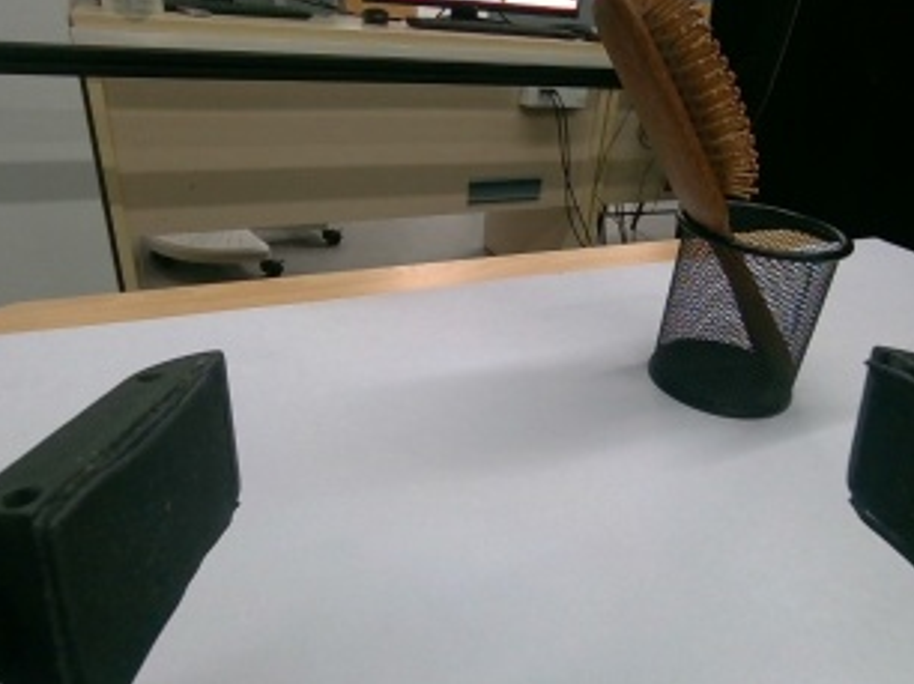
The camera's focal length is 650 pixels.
> From this view, does the cup appear narrower than 5 inches? Return a boolean.
True
> What is the camera-frame offset (left/right, up/down, forward/back) of the cup at (751, 282) relative to the brown wooden paddle hairbrush at (667, 58)?
Right 2.0 inches, then down 3.8 inches, then forward 1.4 inches
